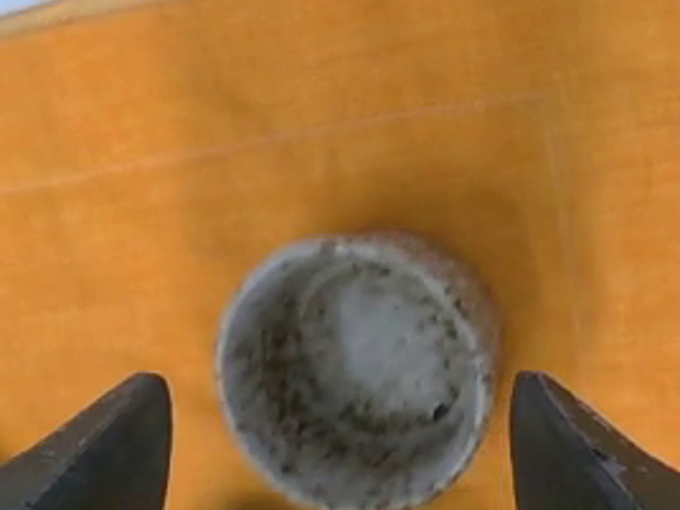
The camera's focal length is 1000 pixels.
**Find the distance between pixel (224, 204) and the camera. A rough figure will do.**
288 mm

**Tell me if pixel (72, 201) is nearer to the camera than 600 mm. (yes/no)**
Yes

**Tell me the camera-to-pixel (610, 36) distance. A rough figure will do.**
245 mm

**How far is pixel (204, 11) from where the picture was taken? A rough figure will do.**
280 mm

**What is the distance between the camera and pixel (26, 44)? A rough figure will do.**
299 mm

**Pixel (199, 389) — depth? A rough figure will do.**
301 mm

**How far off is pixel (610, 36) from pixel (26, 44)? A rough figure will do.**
170 mm

